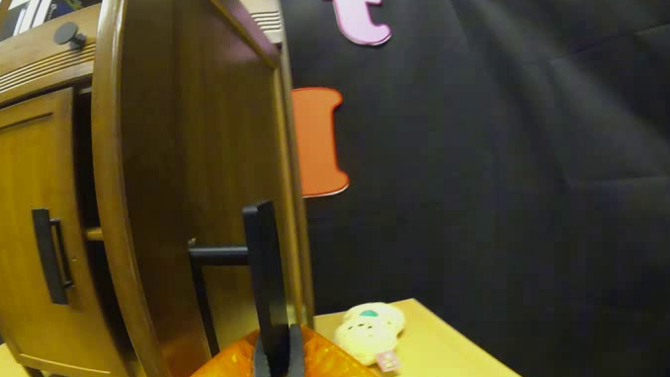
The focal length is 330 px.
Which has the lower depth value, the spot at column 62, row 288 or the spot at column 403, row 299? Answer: the spot at column 62, row 288
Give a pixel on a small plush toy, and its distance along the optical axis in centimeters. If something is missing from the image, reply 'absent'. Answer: column 369, row 328, 59.6 cm
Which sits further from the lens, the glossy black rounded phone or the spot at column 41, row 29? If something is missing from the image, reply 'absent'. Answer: absent
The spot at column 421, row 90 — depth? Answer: roughly 89.1 cm
